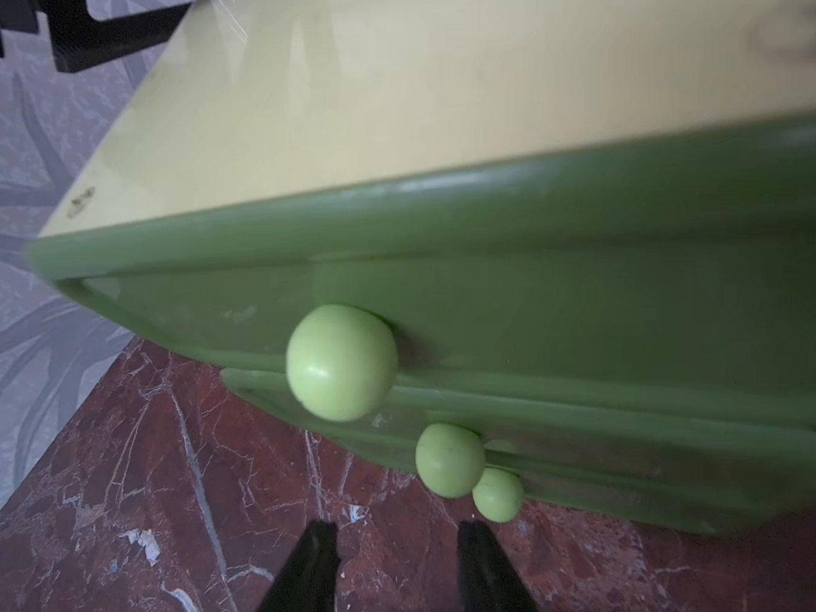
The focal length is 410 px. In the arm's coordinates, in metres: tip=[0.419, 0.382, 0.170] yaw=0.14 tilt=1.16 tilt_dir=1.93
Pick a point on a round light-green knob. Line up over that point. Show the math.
Round light-green knob: pixel (340, 354)
Where the gripper would land: (530, 590)
Error right in the image ≈ 0.006 m, ignoring height (the point only appears left of the landing spot because of the viewpoint)
Error up in the image ≈ 0.023 m
Image right, in the arm's axes = (cos(yaw), sin(yaw)) = (cos(0.14), sin(0.14)) = (0.990, 0.140)
Image up, in the arm's axes = (-sin(yaw), cos(yaw)) = (-0.140, 0.990)
Move = error right × image right + error up × image up = 0.006 × (0.990, 0.140) + 0.023 × (-0.140, 0.990) = (0.003, 0.024) m
New position = tip + move = (0.419, 0.382) + (0.003, 0.024) = (0.422, 0.406) m
Length of the move = √(0.003² + 0.024²) = 0.024 m
Lined up before the move (within 0.02 m)? 0.024 ≥ 0.02, so no
